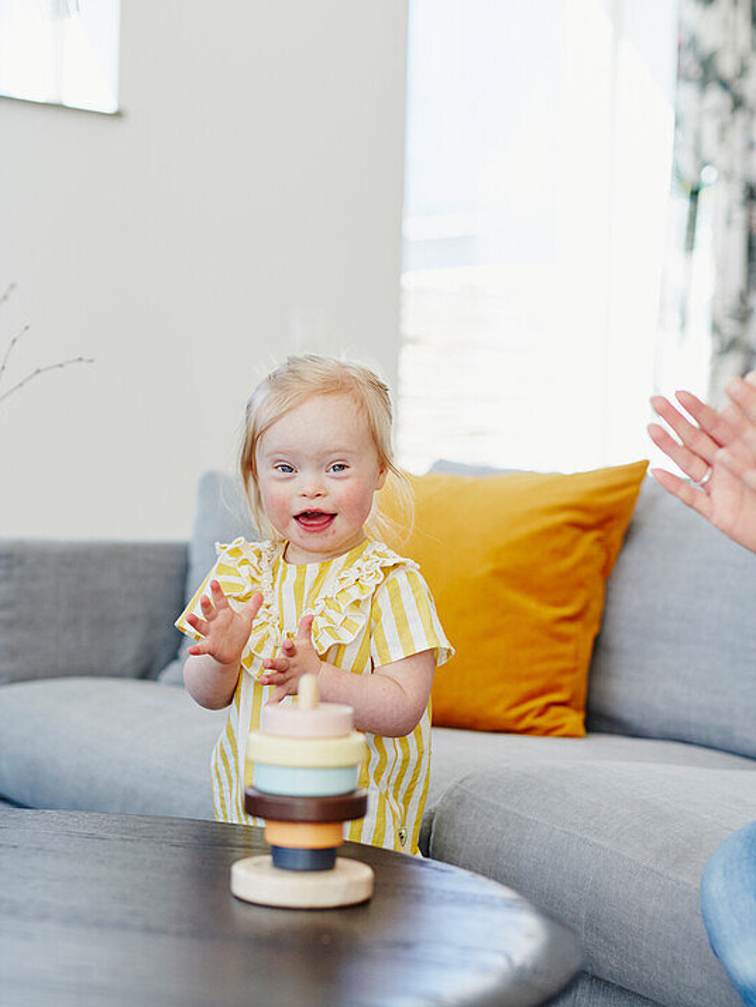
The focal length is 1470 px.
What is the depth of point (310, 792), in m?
0.959
